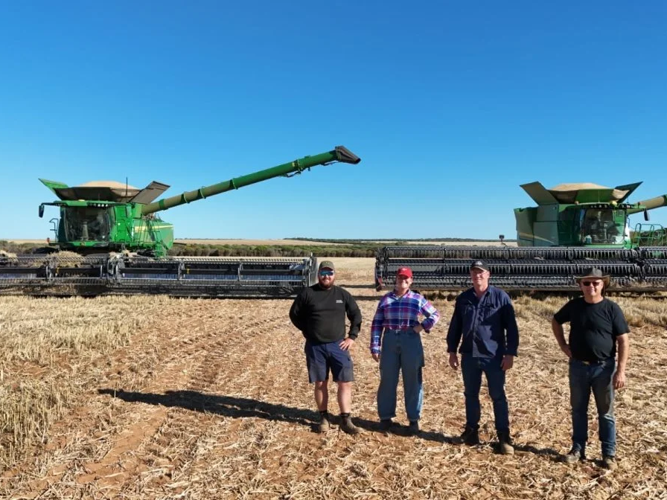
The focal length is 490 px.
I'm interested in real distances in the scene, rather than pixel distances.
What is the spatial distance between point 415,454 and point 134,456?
2.22 m

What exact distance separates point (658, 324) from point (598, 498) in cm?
763

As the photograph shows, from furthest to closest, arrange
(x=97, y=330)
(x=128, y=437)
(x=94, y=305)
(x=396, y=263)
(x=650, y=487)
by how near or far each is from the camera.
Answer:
(x=396, y=263) → (x=94, y=305) → (x=97, y=330) → (x=128, y=437) → (x=650, y=487)

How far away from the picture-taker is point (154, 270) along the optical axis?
45.4 ft

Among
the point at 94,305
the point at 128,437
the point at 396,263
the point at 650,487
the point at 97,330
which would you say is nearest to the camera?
the point at 650,487

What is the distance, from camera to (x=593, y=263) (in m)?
13.2

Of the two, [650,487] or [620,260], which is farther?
[620,260]

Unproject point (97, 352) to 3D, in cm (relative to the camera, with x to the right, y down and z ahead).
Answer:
(-350, 152, 722)

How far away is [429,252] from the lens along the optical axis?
1389 centimetres

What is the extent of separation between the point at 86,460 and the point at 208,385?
2145 millimetres

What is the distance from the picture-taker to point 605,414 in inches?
140

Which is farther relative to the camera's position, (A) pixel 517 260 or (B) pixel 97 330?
(A) pixel 517 260

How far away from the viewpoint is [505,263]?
43.3 ft

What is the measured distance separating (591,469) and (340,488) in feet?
6.17

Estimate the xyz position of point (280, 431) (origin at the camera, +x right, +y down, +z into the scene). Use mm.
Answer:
(-477, 1630, 4369)

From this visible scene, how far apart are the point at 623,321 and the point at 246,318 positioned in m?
8.06

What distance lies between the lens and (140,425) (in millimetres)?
4465

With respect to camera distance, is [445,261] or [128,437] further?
[445,261]

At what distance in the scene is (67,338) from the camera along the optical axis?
7.61m

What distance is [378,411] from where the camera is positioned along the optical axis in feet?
14.7

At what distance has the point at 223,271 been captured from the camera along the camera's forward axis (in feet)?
44.6

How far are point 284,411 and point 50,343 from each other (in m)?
4.62

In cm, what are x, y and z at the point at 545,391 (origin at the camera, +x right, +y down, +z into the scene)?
(238, 160, 545)
